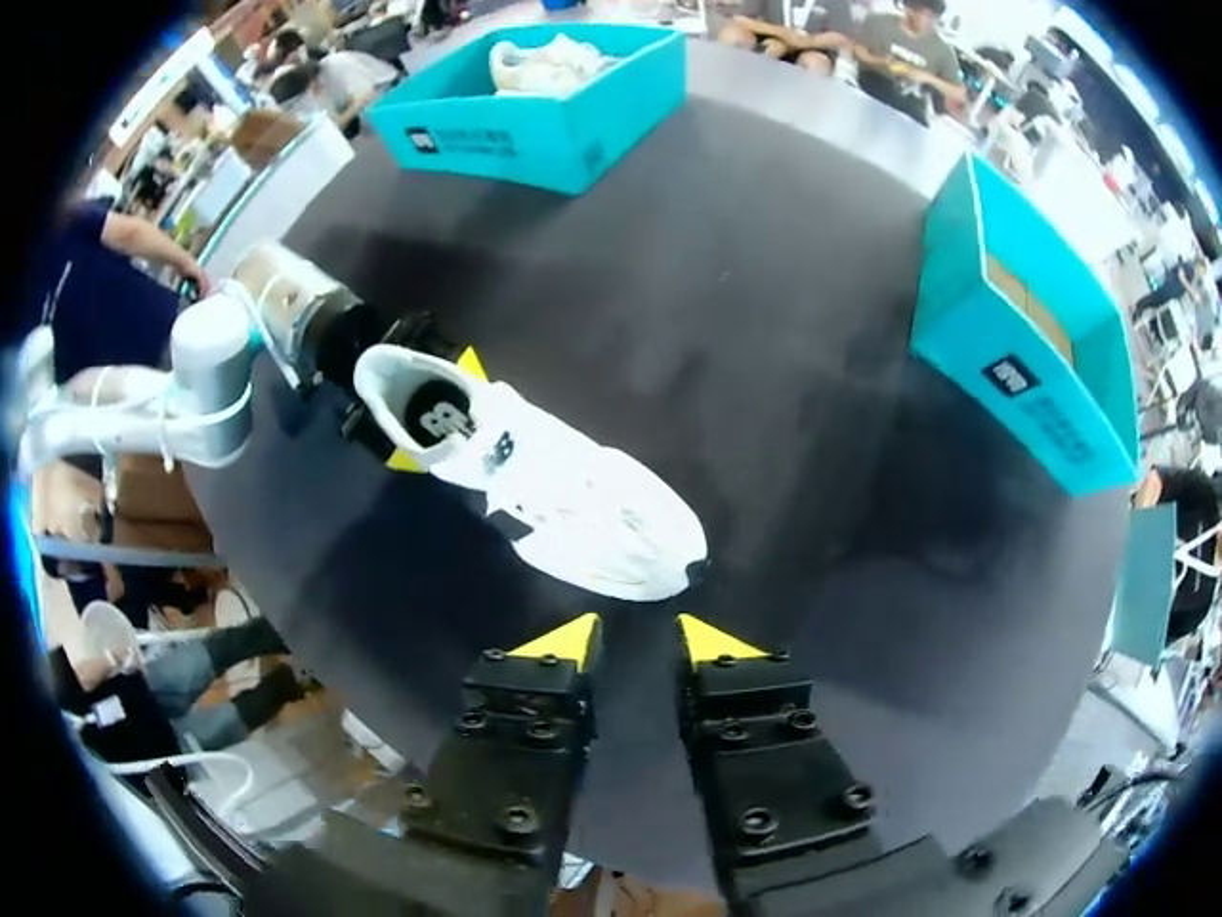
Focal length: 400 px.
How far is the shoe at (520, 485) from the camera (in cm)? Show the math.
Physical size ≈ 8.3 cm
Edge pixels: (497, 525), (558, 420)
Apparent size = √((558 - 497)² + (525 - 420)²) = 121 px
Distance from the camera = focal length × physical size / apparent size = 400 × 8.3 / 121 = 27.4 cm
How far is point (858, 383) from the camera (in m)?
0.344
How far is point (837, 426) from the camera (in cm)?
33.8
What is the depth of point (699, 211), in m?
0.382
